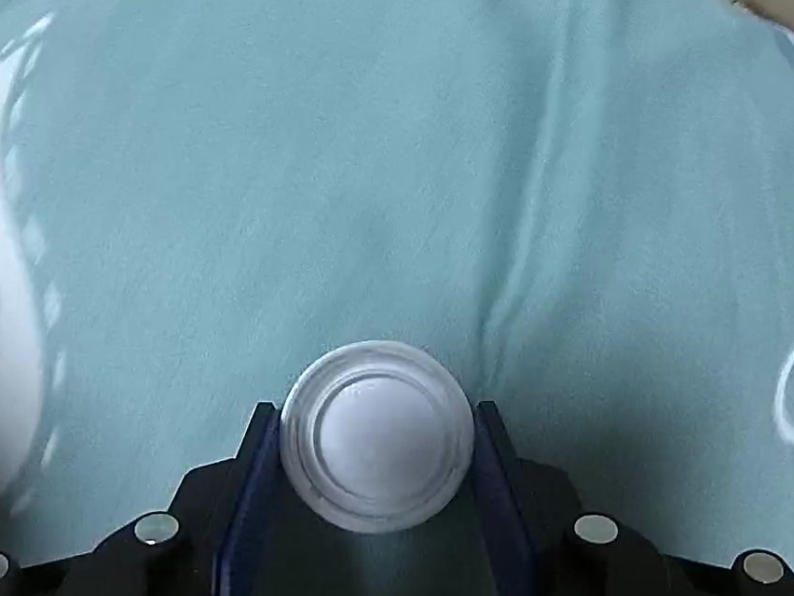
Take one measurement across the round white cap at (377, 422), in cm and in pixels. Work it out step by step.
True span: about 4.5 cm
Endpoints: (377, 340), (377, 533)
Span in the image = 533 - 340 = 193 px
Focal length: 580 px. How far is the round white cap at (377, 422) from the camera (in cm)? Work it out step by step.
Distance from the camera = focal length * true span / span in the image = 580 * 4.5 / 193 = 13.5 cm
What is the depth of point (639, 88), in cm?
16.4
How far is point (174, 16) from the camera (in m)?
0.169
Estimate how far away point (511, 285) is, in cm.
14.9
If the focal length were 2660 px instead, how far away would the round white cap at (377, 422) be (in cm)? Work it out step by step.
Distance from the camera = focal length * true span / span in the image = 2660 * 4.5 / 193 = 62.0 cm
